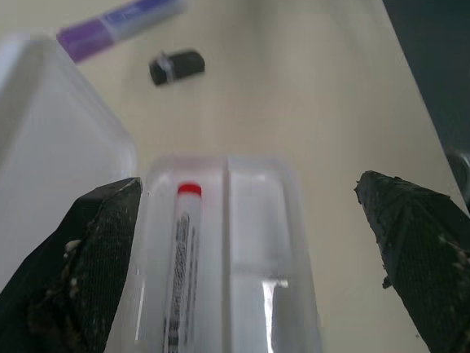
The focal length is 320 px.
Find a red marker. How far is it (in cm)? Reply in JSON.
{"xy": [177, 263], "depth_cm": 16.4}
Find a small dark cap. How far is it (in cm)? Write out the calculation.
Pixel: (177, 66)
Edges: (150, 72), (202, 57)
Span in pixels = √((202 − 150)² + (72 − 57)²) = 54 px
Real span ≈ 3.9 cm
Distance = focal length × real span / span in pixels = 320 × 3.9 / 54 = 23.1 cm
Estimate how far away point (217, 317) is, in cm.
15.3
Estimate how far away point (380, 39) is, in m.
0.269
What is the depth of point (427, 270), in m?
0.070
